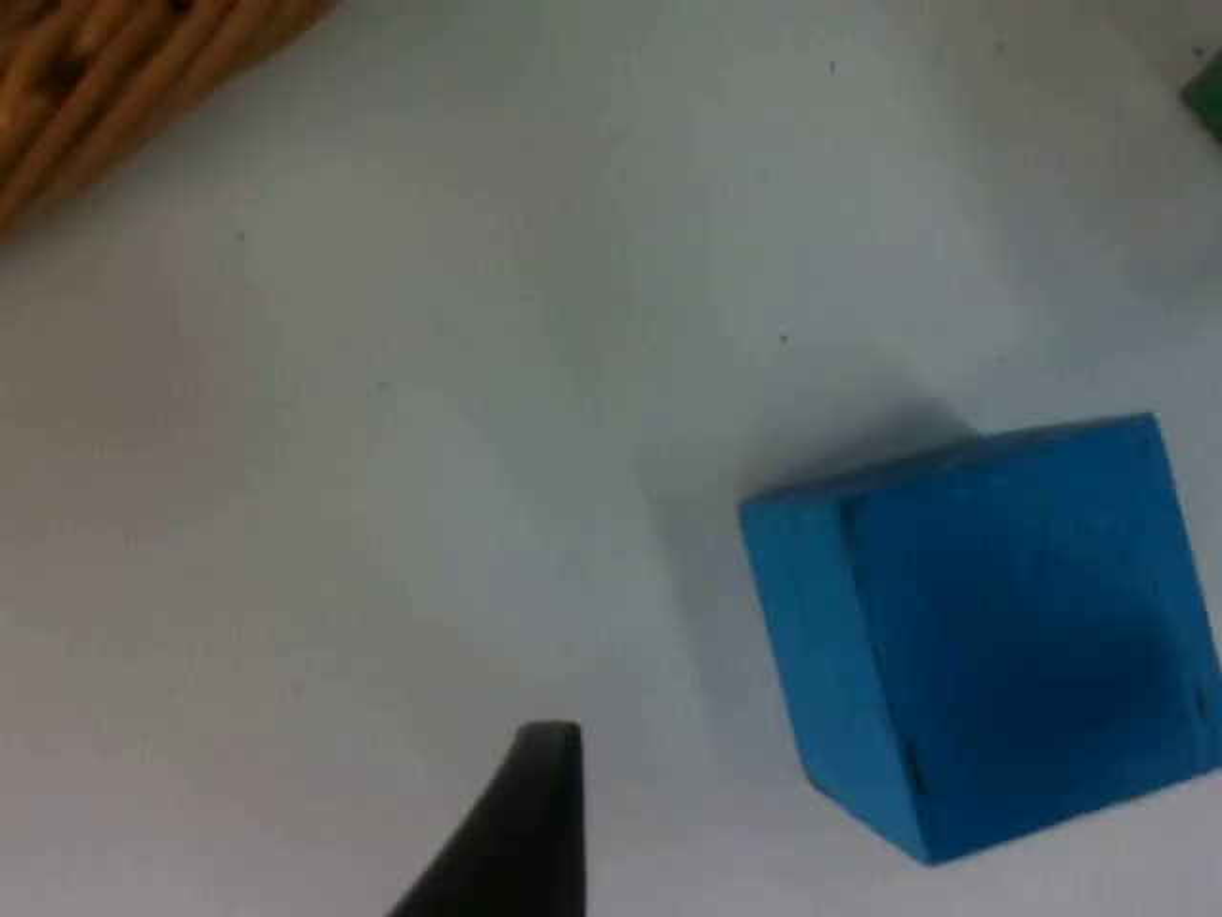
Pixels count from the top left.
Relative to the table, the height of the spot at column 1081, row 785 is 2 inches.
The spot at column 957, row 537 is 2 inches above the table.
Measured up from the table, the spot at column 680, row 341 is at 0 inches.
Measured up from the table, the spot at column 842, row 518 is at 2 inches.
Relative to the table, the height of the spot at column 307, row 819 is 0 inches.
